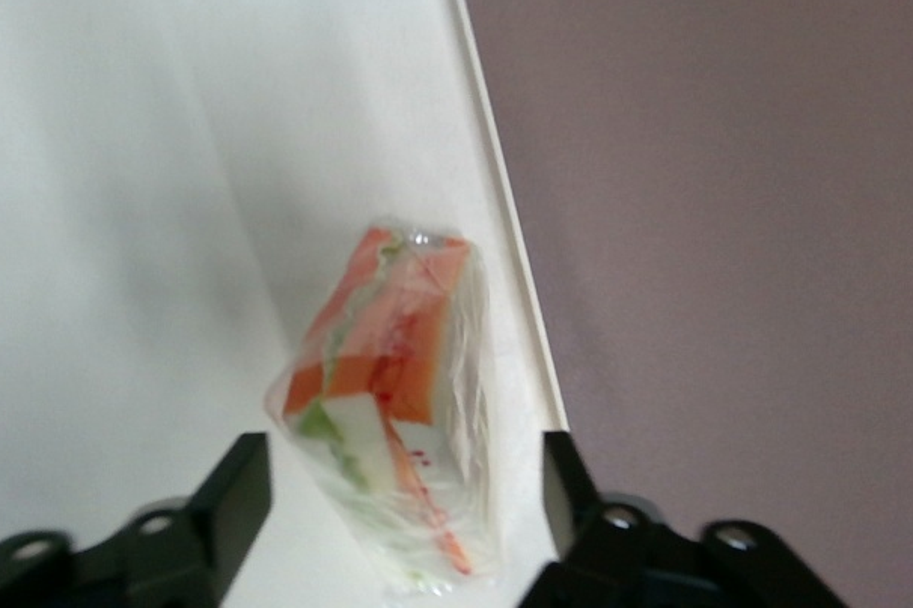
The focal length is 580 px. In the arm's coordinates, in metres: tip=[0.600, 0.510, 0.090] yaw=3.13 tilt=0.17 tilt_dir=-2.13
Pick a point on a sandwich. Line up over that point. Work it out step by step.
Sandwich: at (395, 384)
Spot straight below the gripper: (410, 446)
Gap right in the image ≈ -0.004 m
Gap up in the image ≈ 0.019 m
Image right, in the arm's axes = (cos(yaw), sin(yaw)) = (cos(3.13), sin(3.13)) = (-1.000, 0.012)
Image up, in the arm's axes = (-sin(yaw), cos(yaw)) = (-0.012, -1.000)
Move = gap right · image right + gap up · image up = -0.004 · (-1.000, 0.012) + 0.019 · (-0.012, -1.000) = (0.004, -0.019) m
New position = tip + move = (0.600, 0.510) + (0.004, -0.019) = (0.604, 0.491) m
Distance to move = √(0.004² + (-0.019)²) = 0.019 m
Lined up to begin with (within 0.02 m)? 0.019 < 0.02, so yes
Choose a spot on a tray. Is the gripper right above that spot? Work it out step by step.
Tray: at (139, 112)
Spot straight below the gripper: (410, 446)
Gap right in the image ≈ -0.111 m
Gap up in the image ≈ 0.115 m
Image right, in the arm's axes = (cos(yaw), sin(yaw)) = (cos(3.13), sin(3.13)) = (-1.000, 0.012)
Image up, in the arm's axes = (-sin(yaw), cos(yaw)) = (-0.012, -1.000)
Move = gap right · image right + gap up · image up = -0.111 · (-1.000, 0.012) + 0.115 · (-0.012, -1.000) = (0.110, -0.116) m
New position = tip + move = (0.600, 0.510) + (0.110, -0.116) = (0.710, 0.394) m
Distance to move = √(0.110² + (-0.116)²) = 0.160 m
Lined up (within 0.02 m)? 0.160 ≥ 0.02, so no
